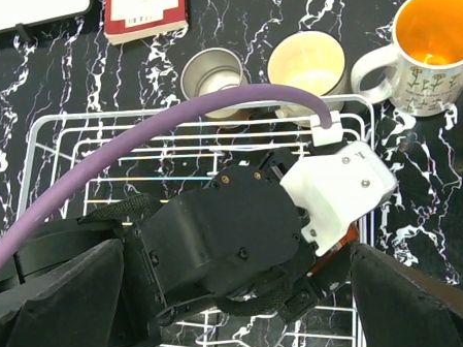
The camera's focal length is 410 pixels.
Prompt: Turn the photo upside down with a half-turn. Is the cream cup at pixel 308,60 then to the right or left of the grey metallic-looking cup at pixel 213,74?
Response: left

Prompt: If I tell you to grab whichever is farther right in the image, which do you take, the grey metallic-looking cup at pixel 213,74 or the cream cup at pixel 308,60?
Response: the cream cup

